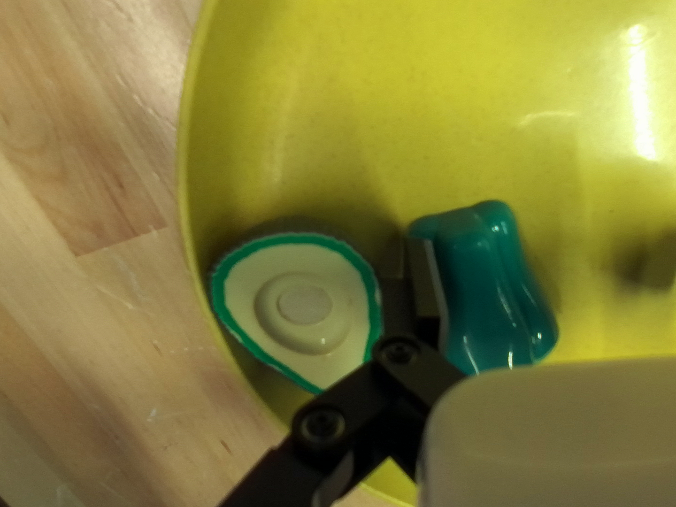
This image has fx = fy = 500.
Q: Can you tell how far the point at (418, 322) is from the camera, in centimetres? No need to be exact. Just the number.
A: 11
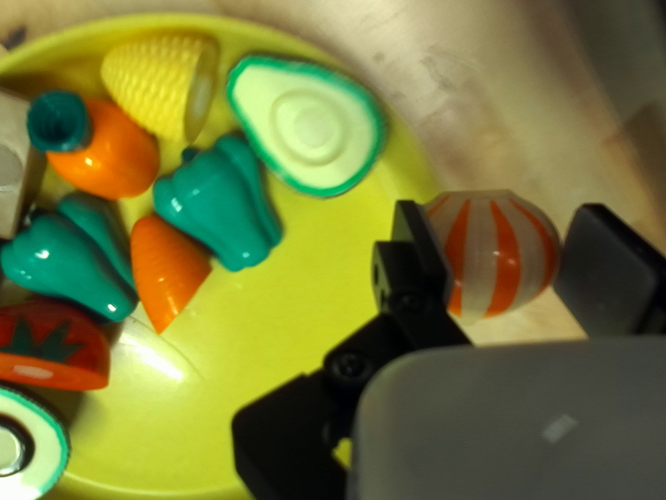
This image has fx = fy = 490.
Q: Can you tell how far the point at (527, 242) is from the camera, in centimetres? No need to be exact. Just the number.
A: 15
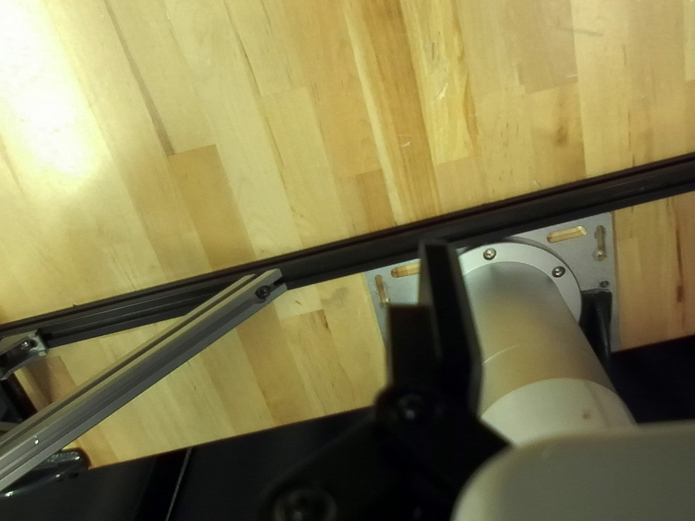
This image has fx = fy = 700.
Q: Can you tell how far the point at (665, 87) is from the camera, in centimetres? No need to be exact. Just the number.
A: 47
